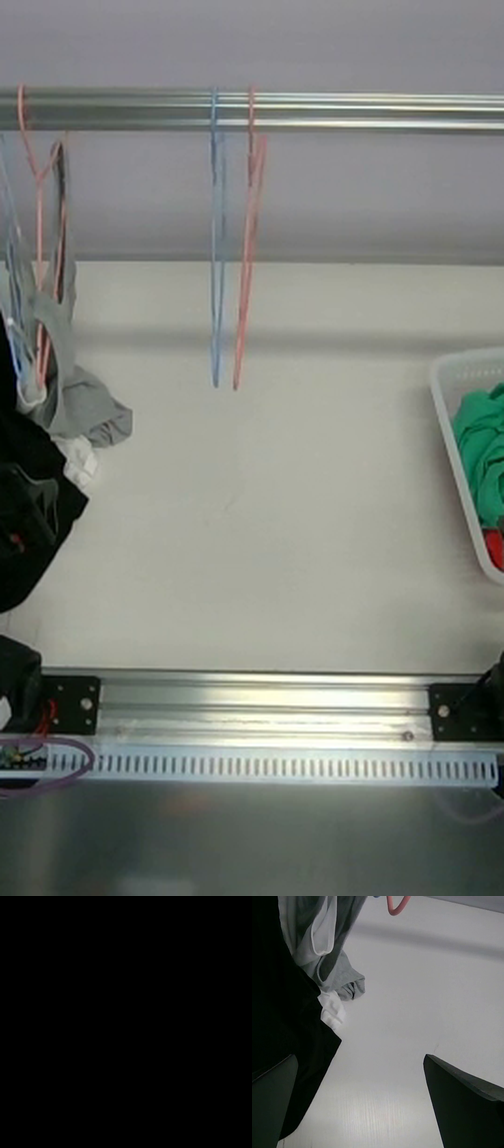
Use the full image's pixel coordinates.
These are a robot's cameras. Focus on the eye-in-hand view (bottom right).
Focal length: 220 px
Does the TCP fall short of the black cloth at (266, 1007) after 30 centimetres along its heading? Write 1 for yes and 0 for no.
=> 0
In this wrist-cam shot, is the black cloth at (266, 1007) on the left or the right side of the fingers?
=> Left
